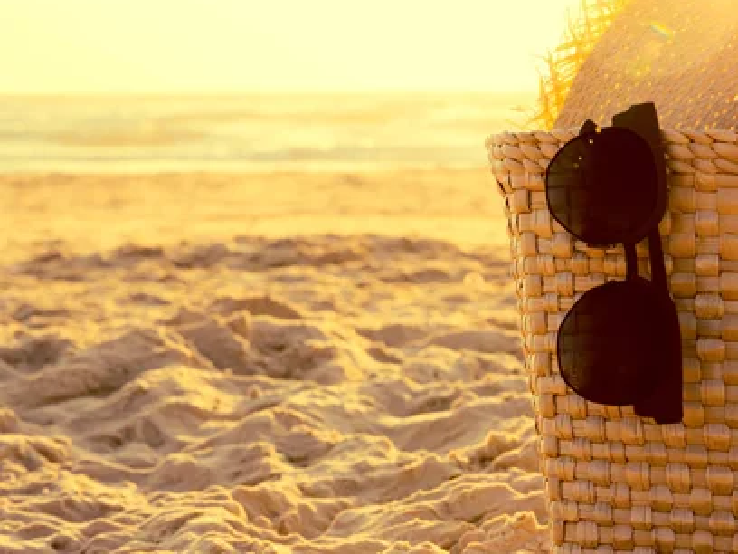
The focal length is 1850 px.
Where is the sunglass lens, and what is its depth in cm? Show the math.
Pixel: (612, 343)
Edges: (596, 401), (628, 281)
Size in pixels = √((628 − 596)² + (401 − 281)²) = 124 px
True size ≈ 5.6 cm
Depth = focal length × true size / size in pixels = 1850 × 5.6 / 124 = 83.5 cm
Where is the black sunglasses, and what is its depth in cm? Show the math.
Pixel: (633, 306)
Edges: (615, 118), (641, 415)
Size in pixels = √((641 − 615)² + (415 − 118)²) = 298 px
True size ≈ 13.4 cm
Depth = focal length × true size / size in pixels = 1850 × 13.4 / 298 = 83.2 cm
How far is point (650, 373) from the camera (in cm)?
83.2
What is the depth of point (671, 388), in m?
0.837
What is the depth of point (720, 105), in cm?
114.9
